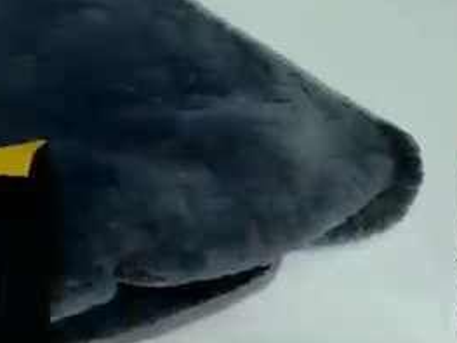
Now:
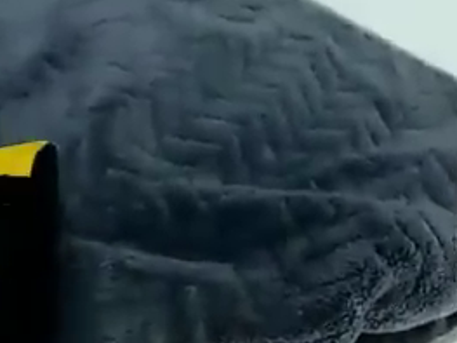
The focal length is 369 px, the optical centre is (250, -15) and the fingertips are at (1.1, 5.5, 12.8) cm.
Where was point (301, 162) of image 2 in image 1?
[94, 121]
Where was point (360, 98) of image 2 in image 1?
[155, 59]
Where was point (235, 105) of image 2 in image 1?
[40, 59]
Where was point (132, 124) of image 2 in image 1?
out of view
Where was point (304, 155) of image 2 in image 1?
[97, 114]
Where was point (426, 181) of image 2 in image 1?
[202, 145]
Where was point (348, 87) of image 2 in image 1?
[145, 48]
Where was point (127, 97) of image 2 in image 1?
out of view
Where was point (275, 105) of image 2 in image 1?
[76, 62]
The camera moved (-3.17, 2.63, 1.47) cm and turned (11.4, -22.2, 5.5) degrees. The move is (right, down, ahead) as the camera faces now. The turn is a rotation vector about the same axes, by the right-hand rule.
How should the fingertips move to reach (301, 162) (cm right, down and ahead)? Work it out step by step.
In image 1: (94, 121)
Lens distortion: too large to triangulate
Depth ≈ 16.4 cm
Right of the camera ≈ 2.5 cm
Down from the camera ≈ 8.6 cm
From the fingertips = (right, down, depth) - fingertips = (2.5, 8.6, 16.4) - (1.1, 5.5, 12.8) = (1.4, 3.1, 3.6) cm
Between the fingers? no
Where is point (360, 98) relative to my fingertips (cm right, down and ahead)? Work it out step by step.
In image 1: (155, 59)
Lens distortion: too large to triangulate
Depth ≈ 20.8 cm
Right of the camera ≈ 6.6 cm
Down from the camera ≈ 6.7 cm
From the fingertips = (right, down, depth) - fingertips = (6.6, 6.7, 20.8) - (1.1, 5.5, 12.8) = (5.5, 1.2, 8.0) cm
Between the fingers? no
